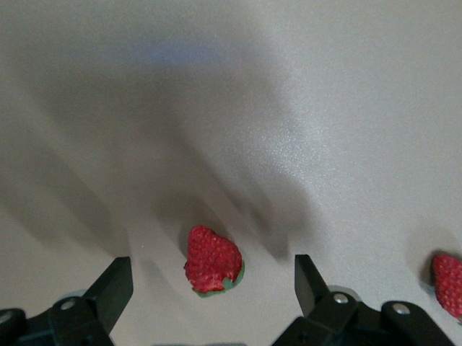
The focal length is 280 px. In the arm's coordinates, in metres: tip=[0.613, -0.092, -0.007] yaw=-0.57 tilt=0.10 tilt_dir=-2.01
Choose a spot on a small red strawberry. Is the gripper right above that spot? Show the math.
Small red strawberry: at (446, 266)
Where the gripper would land: (214, 275)
Gap right in the image ≈ 0.129 m
Gap up in the image ≈ 0.009 m
Image right, in the arm's axes = (cos(yaw), sin(yaw)) = (cos(-0.57), sin(-0.57)) = (0.842, -0.540)
Image up, in the arm's axes = (-sin(yaw), cos(yaw)) = (0.540, 0.842)
Move = gap right × image right + gap up × image up = 0.129 × (0.842, -0.540) + 0.009 × (0.540, 0.842) = (0.113, -0.062) m
Goal = tip + move = (0.613, -0.092) + (0.113, -0.062) = (0.726, -0.154) m
Distance to move = √(0.113² + (-0.062)²) = 0.129 m
Lined up (within 0.02 m)? 0.129 ≥ 0.02, so no
